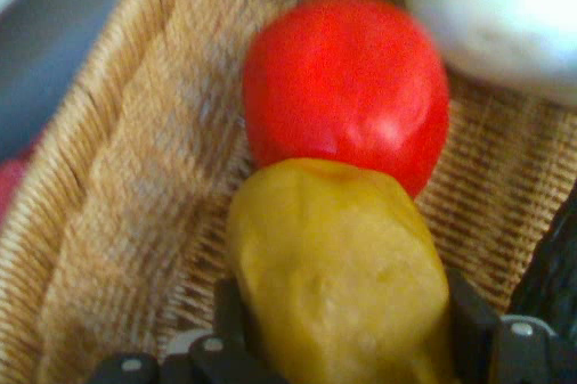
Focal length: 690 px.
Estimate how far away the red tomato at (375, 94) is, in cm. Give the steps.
Physical size ≈ 6.9 cm
Endpoints: (244, 69), (448, 108)
Apparent size = √((448 - 244)² + (108 - 69)²) = 208 px
Depth = focal length · physical size / apparent size = 690 · 6.9 / 208 = 22.9 cm
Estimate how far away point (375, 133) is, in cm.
21.7
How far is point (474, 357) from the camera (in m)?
0.15
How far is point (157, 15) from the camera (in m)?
0.24
